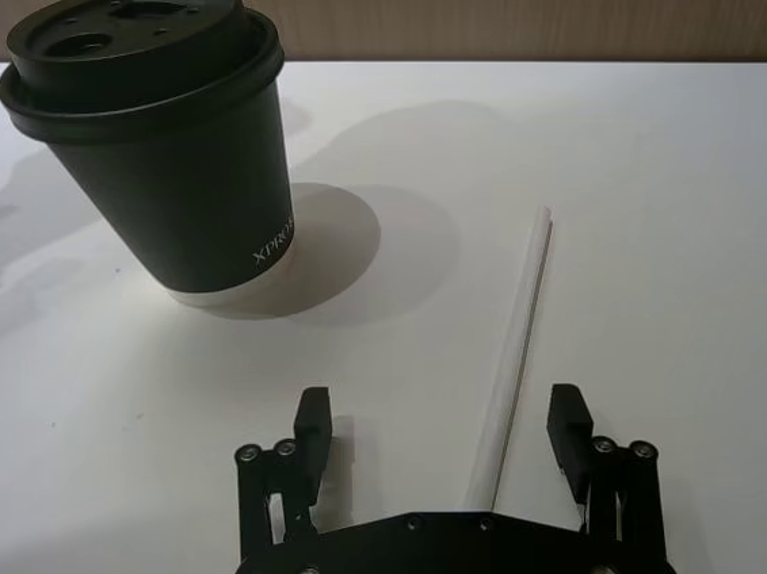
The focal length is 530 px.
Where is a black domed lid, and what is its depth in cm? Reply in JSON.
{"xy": [147, 35], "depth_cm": 16.0}
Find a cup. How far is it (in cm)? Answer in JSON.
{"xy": [142, 75], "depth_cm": 15.1}
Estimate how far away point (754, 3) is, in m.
0.333
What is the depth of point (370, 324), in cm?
22.3
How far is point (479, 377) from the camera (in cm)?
20.3
